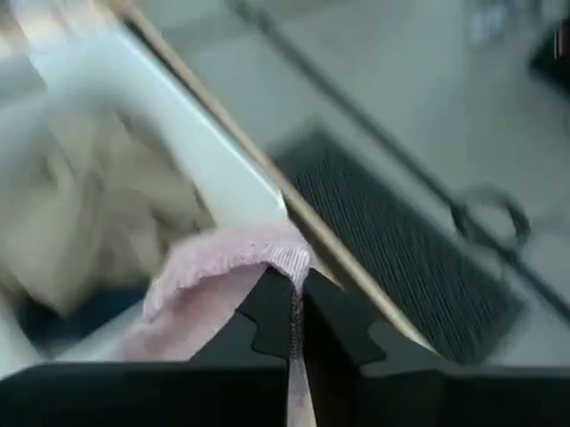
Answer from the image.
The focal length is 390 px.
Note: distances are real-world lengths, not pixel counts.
Find the distance between the spot at (27,94) and the spot at (321,314). Reply in plain English. I get 51.2 cm.
depth of the spot at (321,314)
Reply in plain English. Close to 7.7 cm.
From this vantage point, how far off is the spot at (27,94)? Reply in plain English. Approximately 44.2 cm.
what depth is the spot at (416,24) at
Reply in plain English. Its depth is about 226.5 cm.
What is the depth value of the spot at (369,248)? Reply in plain English. About 77.5 cm.
Depth estimate for the spot at (314,291), please. Reply in plain English. Estimated at 8.7 cm.
Give me the depth of the spot at (407,311). Reply in plain English. 72.0 cm, roughly.
